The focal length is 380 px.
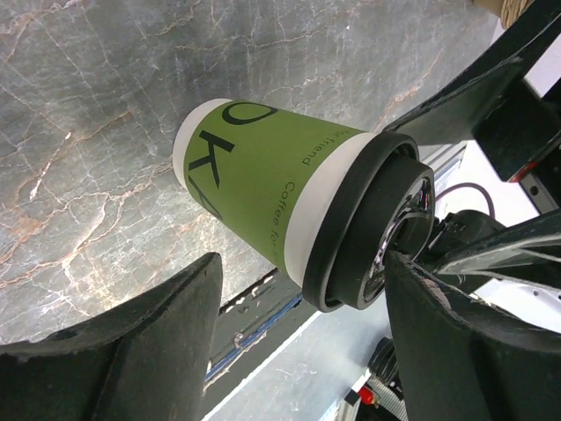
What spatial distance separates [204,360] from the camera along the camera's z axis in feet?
0.40

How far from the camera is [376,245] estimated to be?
5.49 inches

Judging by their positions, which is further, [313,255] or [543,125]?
[543,125]

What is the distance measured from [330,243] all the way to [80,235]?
5.01 inches

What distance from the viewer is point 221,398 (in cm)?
36.8

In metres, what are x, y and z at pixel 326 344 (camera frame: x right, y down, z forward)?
(0.066, 0.191, 0.538)

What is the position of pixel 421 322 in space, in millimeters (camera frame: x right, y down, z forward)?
(37, 29, 97)

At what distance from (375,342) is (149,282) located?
0.64m

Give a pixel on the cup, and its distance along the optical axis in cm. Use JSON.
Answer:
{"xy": [265, 185], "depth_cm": 16.0}

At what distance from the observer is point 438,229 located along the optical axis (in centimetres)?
44.7

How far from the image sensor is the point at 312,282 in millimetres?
148

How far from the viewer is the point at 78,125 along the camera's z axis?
0.557 feet

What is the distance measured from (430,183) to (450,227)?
0.967 feet

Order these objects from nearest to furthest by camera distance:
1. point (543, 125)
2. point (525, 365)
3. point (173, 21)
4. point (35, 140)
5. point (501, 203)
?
point (525, 365) → point (35, 140) → point (173, 21) → point (543, 125) → point (501, 203)

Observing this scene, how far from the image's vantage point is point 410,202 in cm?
15.5

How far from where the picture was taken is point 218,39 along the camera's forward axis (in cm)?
20.3

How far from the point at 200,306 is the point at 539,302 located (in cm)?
39.3

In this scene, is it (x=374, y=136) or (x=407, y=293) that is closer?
(x=407, y=293)
